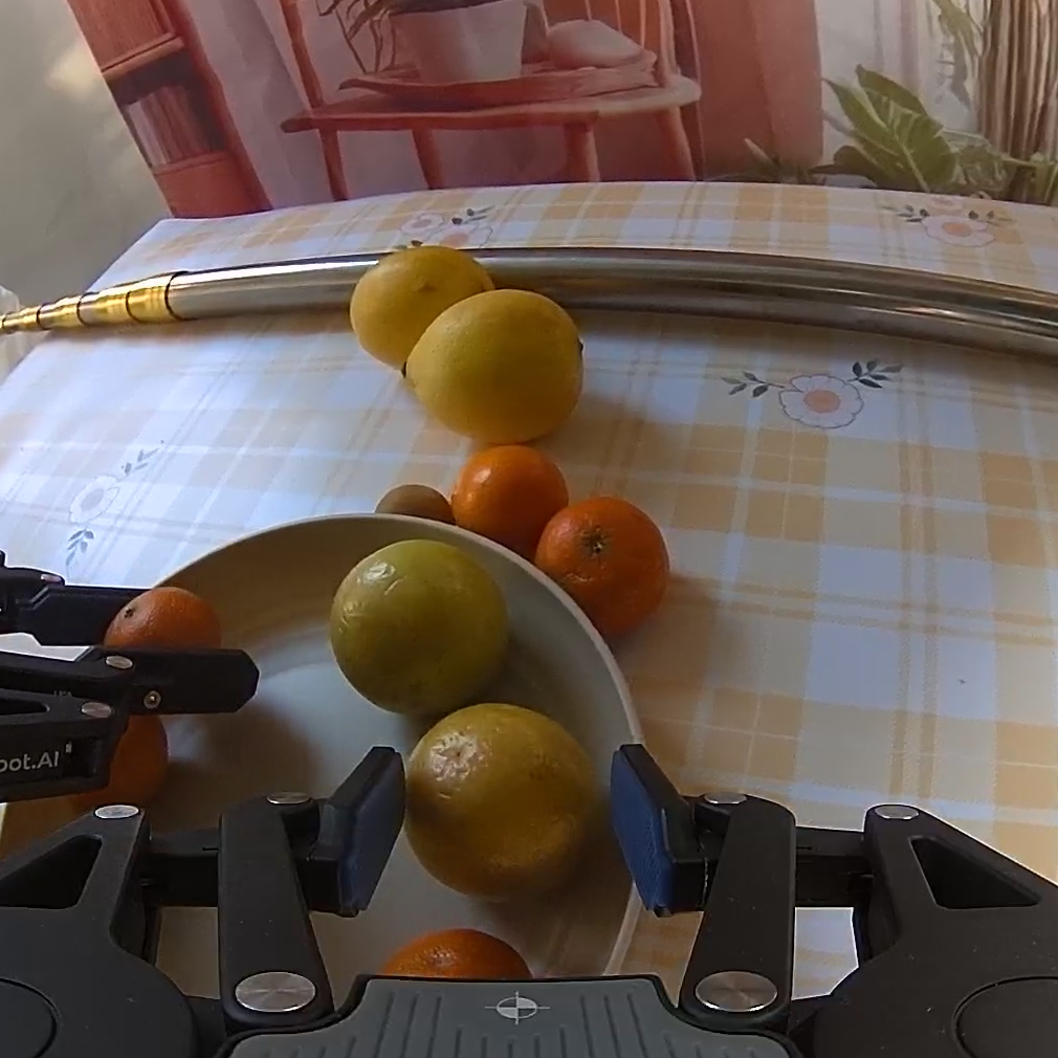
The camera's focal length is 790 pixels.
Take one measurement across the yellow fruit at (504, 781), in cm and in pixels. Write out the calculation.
Real span ≈ 3.8 cm
Opposite edges: (500, 902), (507, 704)
Span in pixels = √((507 - 500)² + (902 - 704)²) = 198 px
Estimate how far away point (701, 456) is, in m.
0.27
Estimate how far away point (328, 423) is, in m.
0.33
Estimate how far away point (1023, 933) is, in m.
0.06
